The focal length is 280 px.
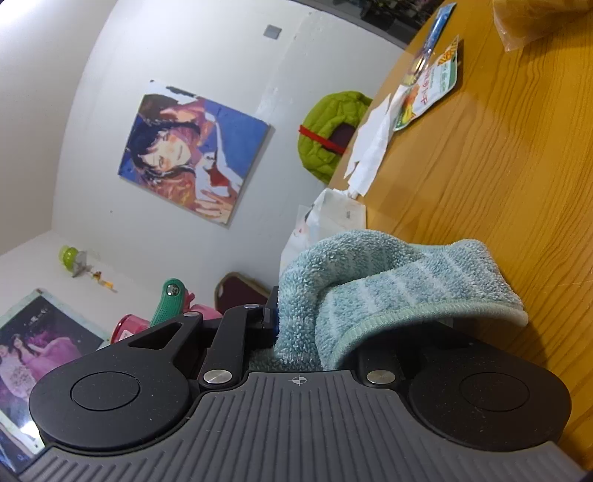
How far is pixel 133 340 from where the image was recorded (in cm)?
6.8

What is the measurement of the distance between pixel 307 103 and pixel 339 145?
410mm

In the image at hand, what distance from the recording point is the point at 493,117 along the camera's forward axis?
182mm

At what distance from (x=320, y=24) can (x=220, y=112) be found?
942mm

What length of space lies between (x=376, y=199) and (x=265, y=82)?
159.4cm

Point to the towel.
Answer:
[389,282]

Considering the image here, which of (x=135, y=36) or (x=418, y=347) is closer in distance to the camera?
(x=418, y=347)

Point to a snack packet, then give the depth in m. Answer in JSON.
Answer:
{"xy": [430, 89], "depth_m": 0.329}

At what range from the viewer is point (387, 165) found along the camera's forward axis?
0.412 meters

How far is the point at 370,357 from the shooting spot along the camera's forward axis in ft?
0.222

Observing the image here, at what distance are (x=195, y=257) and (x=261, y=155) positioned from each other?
89.6 centimetres

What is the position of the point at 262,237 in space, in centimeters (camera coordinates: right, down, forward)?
(-28.8, 0.6, 194.7)

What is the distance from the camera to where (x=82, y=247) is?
1924mm

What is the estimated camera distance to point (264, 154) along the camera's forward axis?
176.7 centimetres

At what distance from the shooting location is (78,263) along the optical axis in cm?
174.4

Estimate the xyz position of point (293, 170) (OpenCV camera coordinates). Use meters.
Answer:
(-0.065, -0.440, 1.808)

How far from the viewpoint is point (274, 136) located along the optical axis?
1.732 metres

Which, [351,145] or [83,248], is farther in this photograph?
[83,248]

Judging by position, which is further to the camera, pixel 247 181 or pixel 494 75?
pixel 247 181
